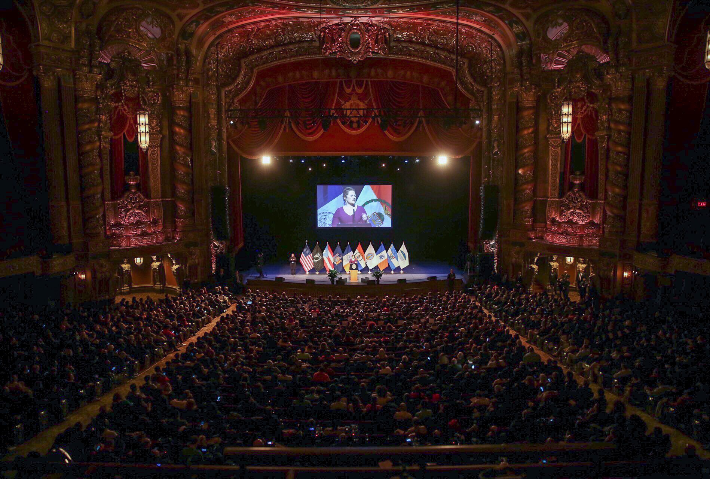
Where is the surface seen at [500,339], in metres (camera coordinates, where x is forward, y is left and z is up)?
(14.49, -3.87, -2.66)

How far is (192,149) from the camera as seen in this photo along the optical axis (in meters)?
23.9

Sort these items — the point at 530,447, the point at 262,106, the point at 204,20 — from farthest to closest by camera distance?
the point at 262,106, the point at 204,20, the point at 530,447

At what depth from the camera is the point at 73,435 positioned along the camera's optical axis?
28.6 ft

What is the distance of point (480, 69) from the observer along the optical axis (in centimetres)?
2509

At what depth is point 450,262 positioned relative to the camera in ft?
97.8

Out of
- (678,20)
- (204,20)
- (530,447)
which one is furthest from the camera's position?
(204,20)

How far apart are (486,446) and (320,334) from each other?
11.5 meters

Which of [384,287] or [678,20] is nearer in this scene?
[678,20]

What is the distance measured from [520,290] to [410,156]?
10202 mm

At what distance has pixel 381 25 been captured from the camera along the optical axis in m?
23.7

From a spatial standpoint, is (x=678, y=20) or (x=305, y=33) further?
(x=305, y=33)

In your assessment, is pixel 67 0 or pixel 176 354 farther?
pixel 67 0

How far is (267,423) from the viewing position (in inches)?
375

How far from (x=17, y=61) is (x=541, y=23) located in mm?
19311

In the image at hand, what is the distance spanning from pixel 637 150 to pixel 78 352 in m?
18.8

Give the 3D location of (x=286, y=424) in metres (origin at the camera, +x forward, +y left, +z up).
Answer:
(9.81, 1.23, -3.33)

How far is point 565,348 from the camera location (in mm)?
14953

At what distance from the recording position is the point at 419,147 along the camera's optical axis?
27000 millimetres

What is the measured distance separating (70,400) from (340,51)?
17.9 meters

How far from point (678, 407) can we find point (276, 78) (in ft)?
70.0

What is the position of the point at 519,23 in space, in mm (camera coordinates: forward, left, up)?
(22094, -6671, 8730)

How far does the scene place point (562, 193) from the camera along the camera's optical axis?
23.1 meters
